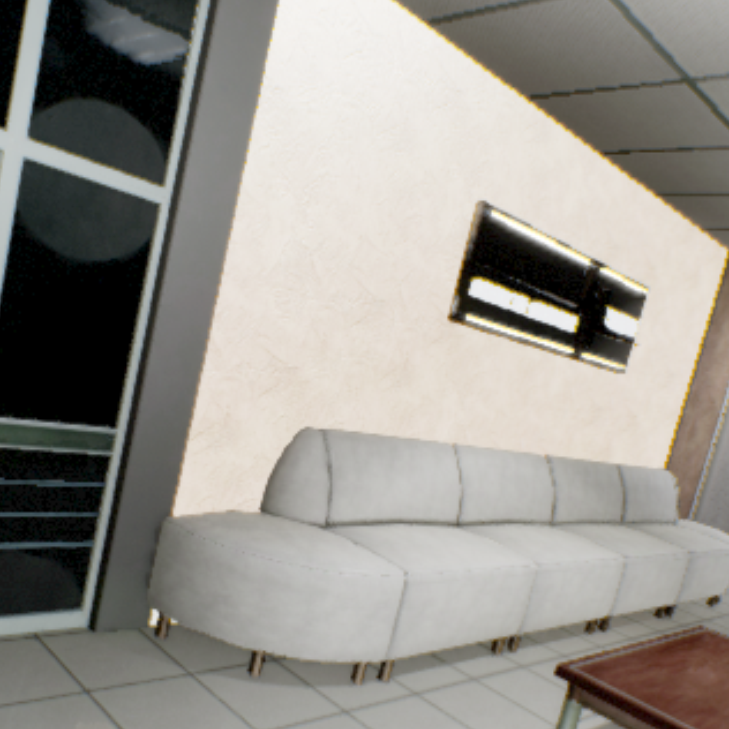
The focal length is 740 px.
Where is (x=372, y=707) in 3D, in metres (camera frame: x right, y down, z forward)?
(0.03, 1.57, 3.23)

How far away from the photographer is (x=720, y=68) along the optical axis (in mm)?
4000

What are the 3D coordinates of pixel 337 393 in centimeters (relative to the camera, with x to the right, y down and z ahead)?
(-17, 18, 418)

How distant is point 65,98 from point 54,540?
186cm

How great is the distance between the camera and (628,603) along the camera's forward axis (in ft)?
17.6

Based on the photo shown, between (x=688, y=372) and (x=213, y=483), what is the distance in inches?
222

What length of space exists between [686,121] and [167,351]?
3387 mm

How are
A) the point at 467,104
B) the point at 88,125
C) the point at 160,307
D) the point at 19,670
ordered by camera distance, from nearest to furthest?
the point at 19,670, the point at 88,125, the point at 160,307, the point at 467,104

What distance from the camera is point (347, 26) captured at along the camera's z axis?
3.80 metres

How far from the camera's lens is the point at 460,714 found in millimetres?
3397

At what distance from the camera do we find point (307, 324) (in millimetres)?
3932

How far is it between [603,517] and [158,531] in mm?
4116

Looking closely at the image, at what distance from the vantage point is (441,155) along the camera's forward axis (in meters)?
4.46

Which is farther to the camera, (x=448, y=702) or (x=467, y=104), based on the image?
(x=467, y=104)

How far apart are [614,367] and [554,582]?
248 cm

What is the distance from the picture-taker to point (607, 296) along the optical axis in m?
5.92

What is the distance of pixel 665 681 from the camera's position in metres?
2.99

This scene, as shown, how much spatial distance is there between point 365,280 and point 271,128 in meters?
1.00

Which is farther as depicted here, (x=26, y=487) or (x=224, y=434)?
(x=224, y=434)

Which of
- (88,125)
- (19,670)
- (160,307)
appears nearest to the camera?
(19,670)

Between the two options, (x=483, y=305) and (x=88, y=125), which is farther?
(x=483, y=305)

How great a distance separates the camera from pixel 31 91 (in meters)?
2.79

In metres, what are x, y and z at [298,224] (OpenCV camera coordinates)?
(-0.35, -0.68, 3.78)
